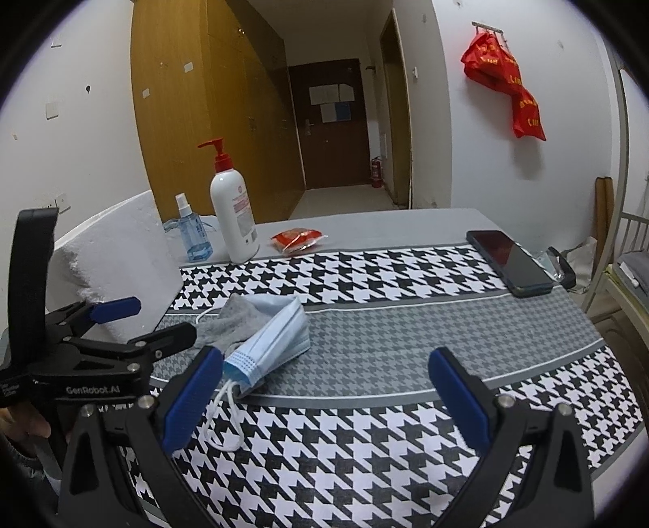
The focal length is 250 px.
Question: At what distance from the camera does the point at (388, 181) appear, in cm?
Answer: 297.7 centimeters

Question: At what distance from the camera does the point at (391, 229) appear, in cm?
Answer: 41.8 centimeters

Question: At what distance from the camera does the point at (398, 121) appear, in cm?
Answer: 217.5 centimeters

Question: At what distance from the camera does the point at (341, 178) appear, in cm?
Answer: 363.5 centimeters

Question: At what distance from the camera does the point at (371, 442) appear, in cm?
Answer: 14.2 centimeters

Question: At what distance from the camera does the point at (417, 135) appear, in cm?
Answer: 150.9 centimeters

